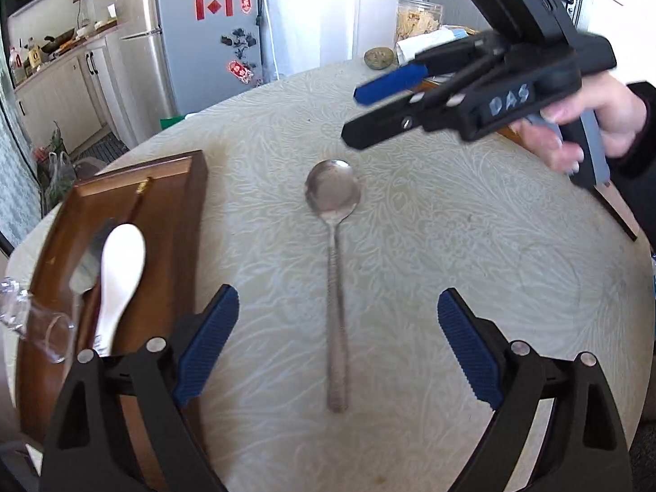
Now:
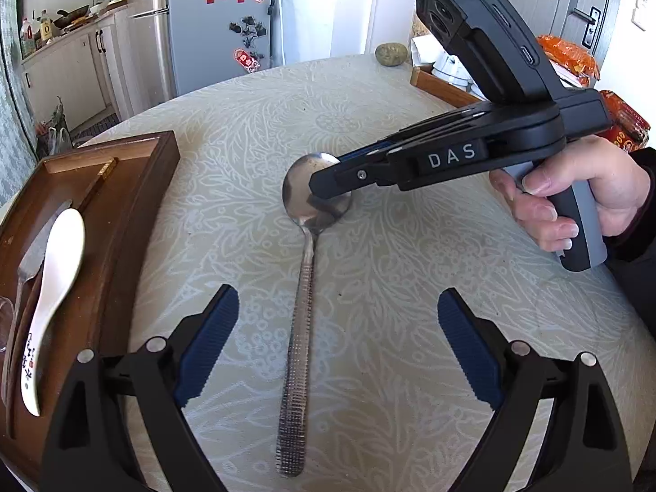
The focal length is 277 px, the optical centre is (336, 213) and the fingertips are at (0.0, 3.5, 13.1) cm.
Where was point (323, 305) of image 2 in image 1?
[349, 276]
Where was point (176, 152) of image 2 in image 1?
[205, 168]
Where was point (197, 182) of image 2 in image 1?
[230, 192]
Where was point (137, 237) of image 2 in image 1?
[189, 241]
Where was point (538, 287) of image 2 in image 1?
[520, 252]
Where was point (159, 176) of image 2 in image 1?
[196, 190]
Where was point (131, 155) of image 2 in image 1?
[165, 174]
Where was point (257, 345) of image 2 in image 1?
[302, 312]
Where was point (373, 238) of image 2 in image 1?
[381, 223]
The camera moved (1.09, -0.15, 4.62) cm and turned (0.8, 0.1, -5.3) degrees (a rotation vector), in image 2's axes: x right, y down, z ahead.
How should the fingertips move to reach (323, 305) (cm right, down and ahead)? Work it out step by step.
Match in image 1: (349, 276)
Lens distortion: too large to triangulate
Depth by eye ≈ 13.6 cm
Right of the camera ≈ -0.6 cm
Down from the camera ≈ 4.7 cm
Offset = (right, down, depth) − fingertips = (-0.6, 4.7, 13.6) − (0.0, 3.5, 13.1) = (-0.6, 1.2, 0.5) cm
If I closed now, would that point be between the fingertips? maybe
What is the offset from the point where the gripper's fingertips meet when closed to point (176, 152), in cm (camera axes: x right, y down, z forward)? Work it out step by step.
Match in image 1: (205, 168)
Lens distortion: too large to triangulate
Depth by eye ≈ 19.8 cm
Right of the camera ≈ -13.3 cm
Down from the camera ≈ -5.1 cm
Offset = (right, down, depth) − fingertips = (-13.3, -5.1, 19.8) − (0.0, 3.5, 13.1) = (-13.3, -8.6, 6.7) cm
If I closed now, would that point be between the fingertips? no
